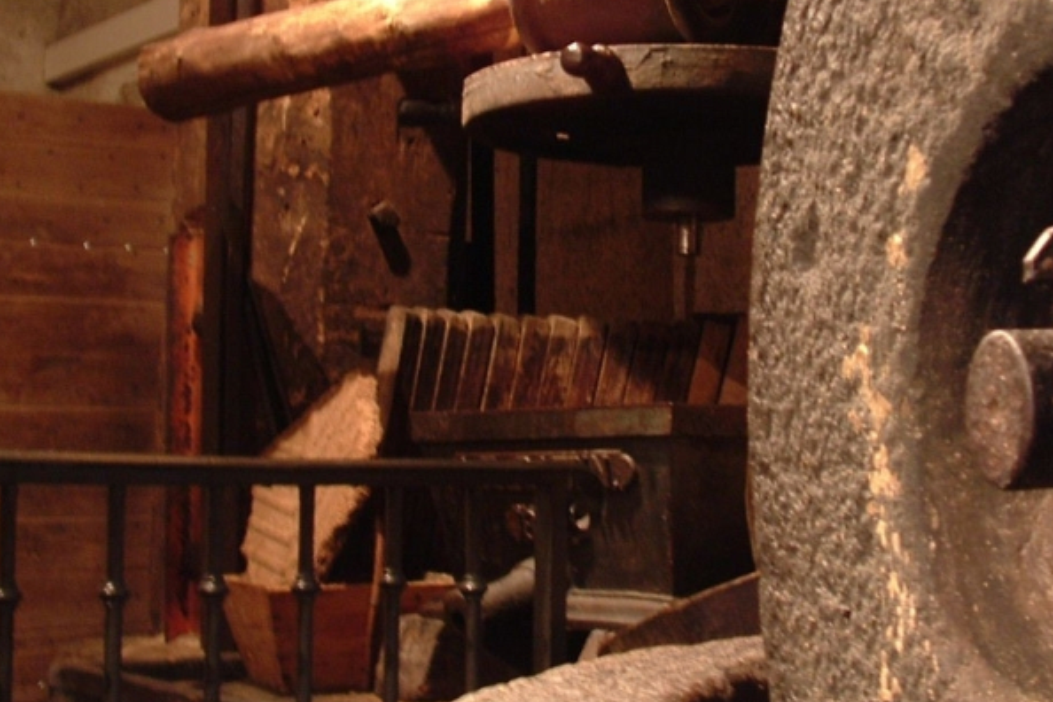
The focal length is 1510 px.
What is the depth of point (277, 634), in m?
3.666
